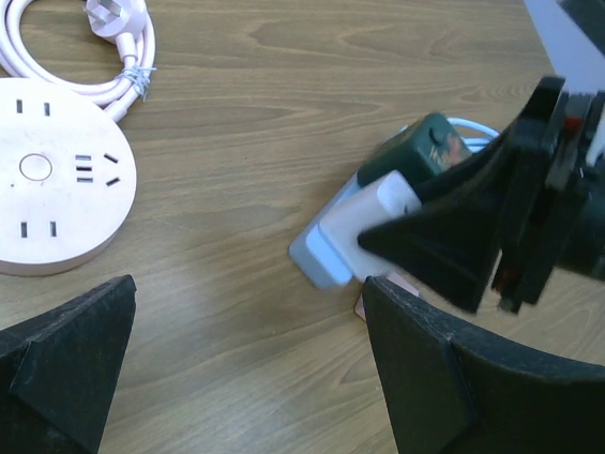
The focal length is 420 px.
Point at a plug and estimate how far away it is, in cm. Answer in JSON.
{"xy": [116, 8], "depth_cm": 25.5}
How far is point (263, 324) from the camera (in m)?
0.280
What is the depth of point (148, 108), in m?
0.280
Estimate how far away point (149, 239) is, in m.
0.257
